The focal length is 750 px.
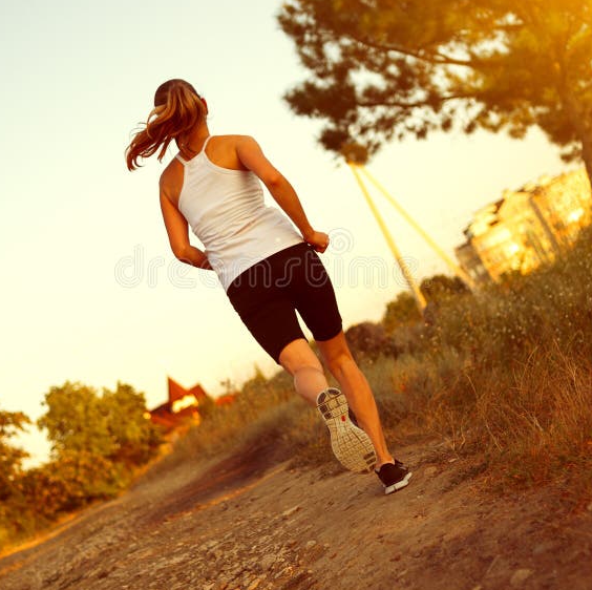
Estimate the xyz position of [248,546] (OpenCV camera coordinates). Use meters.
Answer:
(-0.25, 1.32, 4.00)

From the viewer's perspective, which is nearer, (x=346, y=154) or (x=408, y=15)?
(x=408, y=15)

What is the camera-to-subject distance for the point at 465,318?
645 cm

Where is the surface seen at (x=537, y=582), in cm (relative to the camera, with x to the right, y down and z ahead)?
(65, 77, 206)

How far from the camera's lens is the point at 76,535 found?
8790mm

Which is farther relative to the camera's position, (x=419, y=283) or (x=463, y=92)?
(x=463, y=92)

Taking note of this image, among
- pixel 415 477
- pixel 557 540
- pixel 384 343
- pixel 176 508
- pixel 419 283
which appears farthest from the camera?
pixel 419 283

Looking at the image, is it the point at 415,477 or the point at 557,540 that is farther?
the point at 415,477

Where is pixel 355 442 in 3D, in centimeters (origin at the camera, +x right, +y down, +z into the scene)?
(24, 59, 306)

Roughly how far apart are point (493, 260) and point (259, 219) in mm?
24637

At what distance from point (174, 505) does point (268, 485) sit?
2112mm

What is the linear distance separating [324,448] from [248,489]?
2.73 ft

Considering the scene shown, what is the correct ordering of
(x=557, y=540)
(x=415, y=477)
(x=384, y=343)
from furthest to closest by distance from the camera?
(x=384, y=343) → (x=415, y=477) → (x=557, y=540)

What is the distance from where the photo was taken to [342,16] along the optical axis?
14.9 meters

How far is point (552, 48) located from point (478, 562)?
536 inches

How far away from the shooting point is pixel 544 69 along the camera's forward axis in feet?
46.8

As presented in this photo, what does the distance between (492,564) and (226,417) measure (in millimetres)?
9515

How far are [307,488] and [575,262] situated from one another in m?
3.55

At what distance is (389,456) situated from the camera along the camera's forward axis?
349cm

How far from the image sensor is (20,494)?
557 inches

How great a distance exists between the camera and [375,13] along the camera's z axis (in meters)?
14.3

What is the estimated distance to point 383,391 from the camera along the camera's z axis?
585 centimetres

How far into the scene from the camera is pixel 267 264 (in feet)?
10.4
